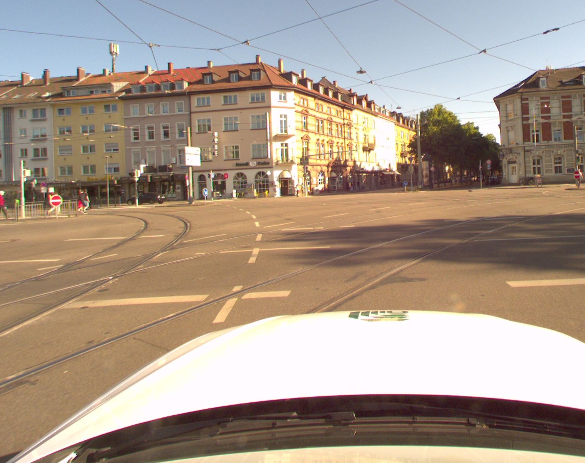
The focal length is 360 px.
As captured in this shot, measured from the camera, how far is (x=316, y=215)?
15673 millimetres

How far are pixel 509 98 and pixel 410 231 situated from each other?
4072cm

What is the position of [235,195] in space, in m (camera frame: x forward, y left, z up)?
(49.64, 6.86, 4.78)

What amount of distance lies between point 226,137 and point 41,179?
27.6 m

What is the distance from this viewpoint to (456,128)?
166ft

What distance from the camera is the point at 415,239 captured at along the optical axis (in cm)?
819

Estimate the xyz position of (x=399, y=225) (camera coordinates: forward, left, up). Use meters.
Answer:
(10.83, -3.25, 0.15)

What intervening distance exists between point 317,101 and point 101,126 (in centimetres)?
2979

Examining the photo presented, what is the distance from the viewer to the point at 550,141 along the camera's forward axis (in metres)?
36.9

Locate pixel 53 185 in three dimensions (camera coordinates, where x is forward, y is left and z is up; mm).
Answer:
(57400, 31308, 6707)

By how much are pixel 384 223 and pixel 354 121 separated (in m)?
55.9

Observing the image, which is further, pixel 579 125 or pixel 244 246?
pixel 579 125

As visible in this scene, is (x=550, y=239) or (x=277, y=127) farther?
(x=277, y=127)

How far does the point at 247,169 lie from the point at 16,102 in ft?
116

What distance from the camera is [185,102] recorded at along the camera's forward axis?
169ft

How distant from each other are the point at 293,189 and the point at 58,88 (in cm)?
3969

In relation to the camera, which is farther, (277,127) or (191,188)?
(191,188)

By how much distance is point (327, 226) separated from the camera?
466 inches

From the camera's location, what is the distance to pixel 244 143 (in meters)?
49.4

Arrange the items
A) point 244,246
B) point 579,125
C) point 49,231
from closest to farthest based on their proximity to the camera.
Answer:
point 244,246 → point 49,231 → point 579,125

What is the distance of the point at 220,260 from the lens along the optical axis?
7.72 m

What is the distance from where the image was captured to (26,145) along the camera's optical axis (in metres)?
59.9

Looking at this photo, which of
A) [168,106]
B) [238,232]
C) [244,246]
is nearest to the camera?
[244,246]
